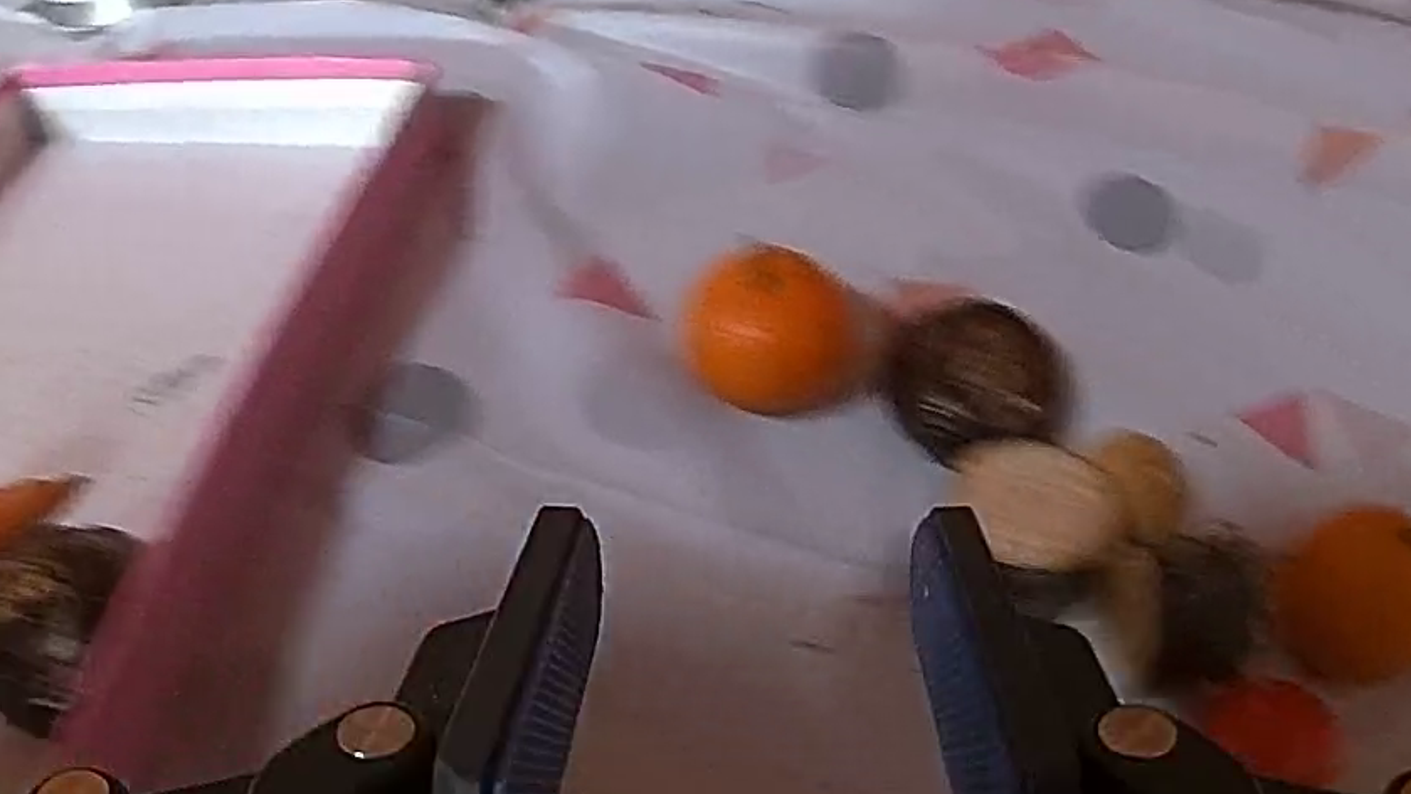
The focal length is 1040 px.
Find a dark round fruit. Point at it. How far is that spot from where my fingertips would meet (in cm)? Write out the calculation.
Where the fingertips would meet: pixel (758, 542), depth: about 12.9 cm
Dark round fruit: pixel (976, 370), depth: about 22.7 cm
Ahead = object depth - fingertip depth = 22.7 - 12.9 = 9.8 cm
Right of the fingertips: about 4.9 cm
Down from the fingertips: about -1.1 cm
Distance = sqrt(ahead^2 + right^2 + down^2) = sqrt(9.8^2 + 4.9^2 + (-1.1)^2) = 11.0 cm
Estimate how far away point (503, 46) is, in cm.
33.2
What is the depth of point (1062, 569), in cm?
18.2
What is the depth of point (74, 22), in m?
0.409
